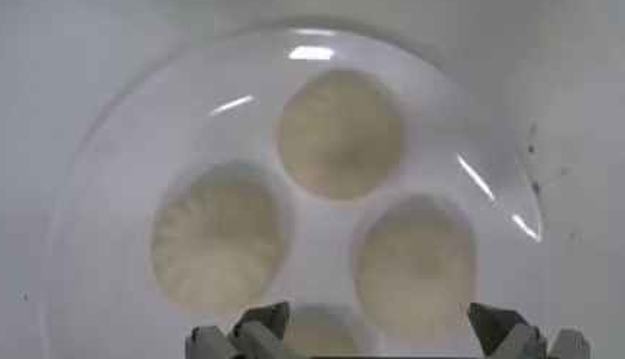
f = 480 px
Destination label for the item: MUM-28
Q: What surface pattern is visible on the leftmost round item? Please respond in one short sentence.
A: It has pleat-like ridges radiating outward from its centre.
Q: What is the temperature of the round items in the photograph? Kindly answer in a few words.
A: The photograph cannot show that.
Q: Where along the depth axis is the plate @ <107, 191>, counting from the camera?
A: 11.5 in.
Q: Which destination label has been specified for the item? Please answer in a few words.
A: MUM-28
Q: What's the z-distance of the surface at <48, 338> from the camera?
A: 11.3 in.
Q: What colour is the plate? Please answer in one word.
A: White
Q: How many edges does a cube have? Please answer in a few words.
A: Twelve edges
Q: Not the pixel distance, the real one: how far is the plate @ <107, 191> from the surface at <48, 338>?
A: 3.6 in.
